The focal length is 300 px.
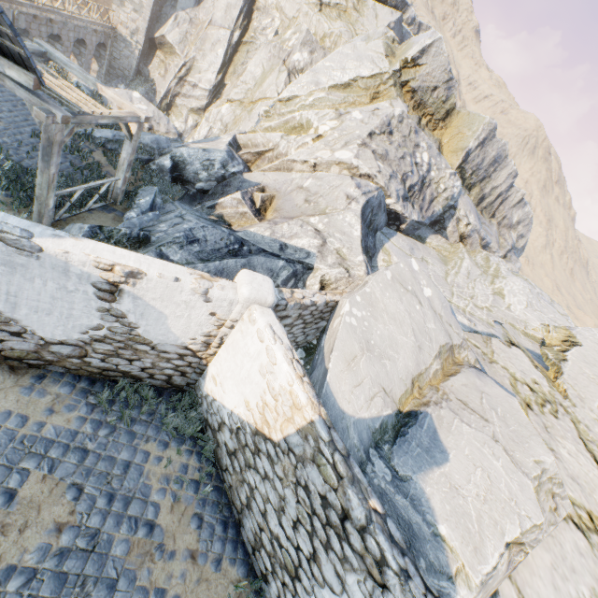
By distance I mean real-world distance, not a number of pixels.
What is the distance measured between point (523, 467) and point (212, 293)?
19.2ft

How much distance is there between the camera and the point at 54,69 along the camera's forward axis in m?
14.3

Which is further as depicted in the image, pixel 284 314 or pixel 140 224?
pixel 140 224

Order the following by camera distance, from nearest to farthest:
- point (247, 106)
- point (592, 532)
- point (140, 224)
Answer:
point (592, 532) → point (140, 224) → point (247, 106)

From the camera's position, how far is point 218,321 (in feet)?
18.0

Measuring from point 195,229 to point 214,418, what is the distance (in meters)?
4.89

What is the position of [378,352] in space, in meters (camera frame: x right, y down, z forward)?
(1.70, 1.14, 6.35)

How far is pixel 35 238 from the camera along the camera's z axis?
154 inches

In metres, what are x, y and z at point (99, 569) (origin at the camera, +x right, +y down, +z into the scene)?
(-2.81, 3.81, 4.21)

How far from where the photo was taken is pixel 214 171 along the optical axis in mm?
12898

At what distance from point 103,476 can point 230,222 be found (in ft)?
27.1

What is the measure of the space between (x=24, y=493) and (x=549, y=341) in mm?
14858

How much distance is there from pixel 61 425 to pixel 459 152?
24180 millimetres

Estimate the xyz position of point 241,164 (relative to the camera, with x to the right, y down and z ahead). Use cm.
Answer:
(-270, -629, 1402)

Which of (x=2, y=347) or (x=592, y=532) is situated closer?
(x=2, y=347)

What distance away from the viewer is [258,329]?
5.15 m

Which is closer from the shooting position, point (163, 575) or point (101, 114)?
point (163, 575)

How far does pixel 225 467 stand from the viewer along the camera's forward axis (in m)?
5.82

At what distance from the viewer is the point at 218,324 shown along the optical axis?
552cm

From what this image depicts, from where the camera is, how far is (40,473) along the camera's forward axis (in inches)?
179

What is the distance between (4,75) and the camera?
5867mm

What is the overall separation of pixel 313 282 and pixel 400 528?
581 centimetres

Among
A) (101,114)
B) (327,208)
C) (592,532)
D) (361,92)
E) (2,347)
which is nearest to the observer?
(2,347)
